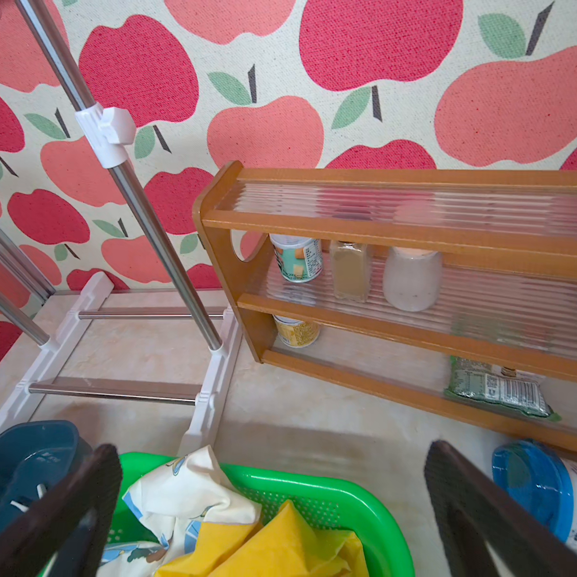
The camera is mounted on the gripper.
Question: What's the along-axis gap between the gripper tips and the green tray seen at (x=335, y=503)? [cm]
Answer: 14.3cm

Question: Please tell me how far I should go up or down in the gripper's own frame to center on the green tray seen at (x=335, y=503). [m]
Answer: 0.261m down

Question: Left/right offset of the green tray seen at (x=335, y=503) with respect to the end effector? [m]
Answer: 0.068m right

